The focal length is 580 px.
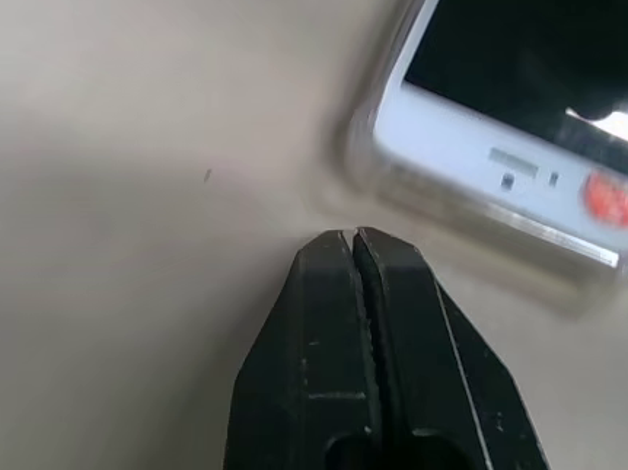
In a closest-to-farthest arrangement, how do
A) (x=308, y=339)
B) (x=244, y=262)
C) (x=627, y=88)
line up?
(x=308, y=339), (x=244, y=262), (x=627, y=88)

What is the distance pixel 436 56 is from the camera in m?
0.113

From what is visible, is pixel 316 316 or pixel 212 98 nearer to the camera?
pixel 316 316

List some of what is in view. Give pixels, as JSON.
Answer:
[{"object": "clear plastic phone case", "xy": [627, 265]}]

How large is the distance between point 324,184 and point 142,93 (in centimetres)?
3.9

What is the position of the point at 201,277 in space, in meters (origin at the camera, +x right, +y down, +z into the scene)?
(-0.018, 0.007, 0.094)

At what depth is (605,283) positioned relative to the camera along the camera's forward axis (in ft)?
0.347

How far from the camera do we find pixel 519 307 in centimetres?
10.1

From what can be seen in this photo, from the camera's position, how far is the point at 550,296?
0.339ft

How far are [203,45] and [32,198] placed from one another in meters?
0.045

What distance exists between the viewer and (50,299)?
0.293 feet

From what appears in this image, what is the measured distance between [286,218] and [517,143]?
46 millimetres

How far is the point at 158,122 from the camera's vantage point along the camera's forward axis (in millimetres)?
105

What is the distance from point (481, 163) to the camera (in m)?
0.106

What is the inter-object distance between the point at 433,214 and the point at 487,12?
0.047 meters

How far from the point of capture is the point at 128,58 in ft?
0.360

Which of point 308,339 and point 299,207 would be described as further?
point 299,207

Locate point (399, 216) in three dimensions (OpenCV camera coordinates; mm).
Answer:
(16, -3, 105)
